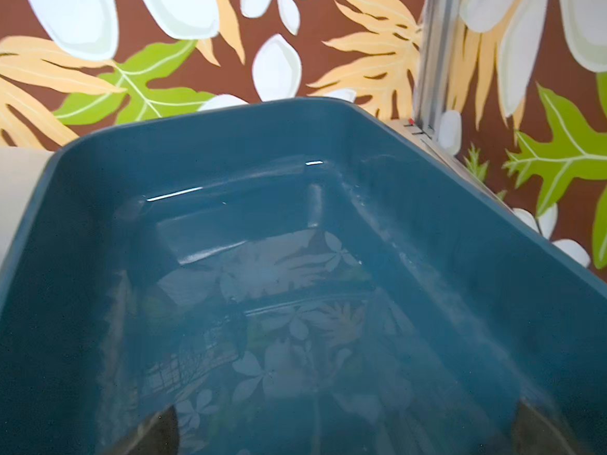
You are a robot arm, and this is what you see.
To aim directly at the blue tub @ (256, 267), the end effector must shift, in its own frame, down.
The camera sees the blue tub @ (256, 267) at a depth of 0.27 m.
